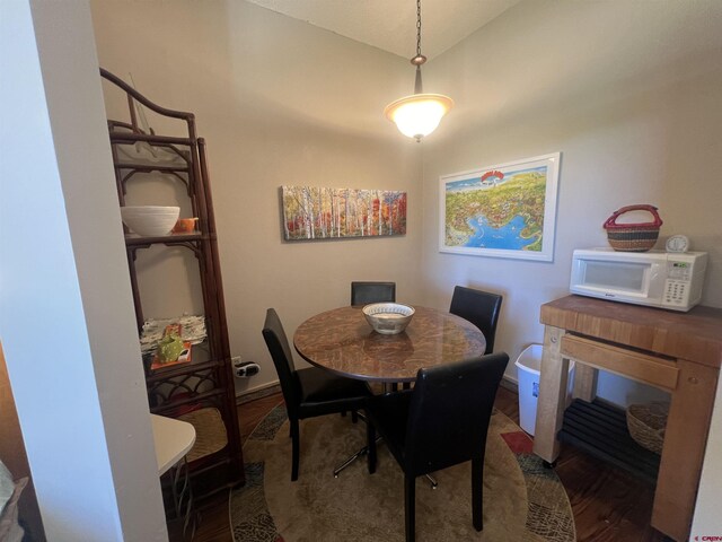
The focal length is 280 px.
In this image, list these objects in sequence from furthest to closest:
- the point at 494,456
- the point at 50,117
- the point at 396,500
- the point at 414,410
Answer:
the point at 494,456 → the point at 396,500 → the point at 414,410 → the point at 50,117

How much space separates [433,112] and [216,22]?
1.71 metres

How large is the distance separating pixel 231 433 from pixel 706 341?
2.17m

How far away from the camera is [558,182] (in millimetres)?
2004

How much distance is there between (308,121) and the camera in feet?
7.86

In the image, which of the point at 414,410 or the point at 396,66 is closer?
the point at 414,410

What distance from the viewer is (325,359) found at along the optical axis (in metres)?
1.35

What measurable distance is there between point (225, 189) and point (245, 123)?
528 mm

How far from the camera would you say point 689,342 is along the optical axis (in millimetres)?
1114

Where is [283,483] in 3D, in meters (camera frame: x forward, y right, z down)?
(1.57, -0.43, 1.19)

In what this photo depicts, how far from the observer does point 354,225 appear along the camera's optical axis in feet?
8.91

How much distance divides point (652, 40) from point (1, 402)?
3364 millimetres

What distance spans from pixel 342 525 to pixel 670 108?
2.77 m

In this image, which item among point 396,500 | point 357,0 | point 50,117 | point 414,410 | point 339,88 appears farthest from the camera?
point 339,88

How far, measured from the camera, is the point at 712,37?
1395 mm

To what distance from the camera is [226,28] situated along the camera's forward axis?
2.00 metres

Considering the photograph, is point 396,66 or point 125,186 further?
point 396,66

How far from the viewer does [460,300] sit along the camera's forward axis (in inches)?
89.5

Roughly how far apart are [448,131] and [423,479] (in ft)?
9.31

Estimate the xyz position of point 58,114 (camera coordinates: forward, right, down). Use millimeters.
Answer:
(542, -586, -302)

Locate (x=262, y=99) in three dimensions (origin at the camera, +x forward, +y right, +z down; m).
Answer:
(2.18, -0.77, -1.33)

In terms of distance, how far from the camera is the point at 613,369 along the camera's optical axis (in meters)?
1.33
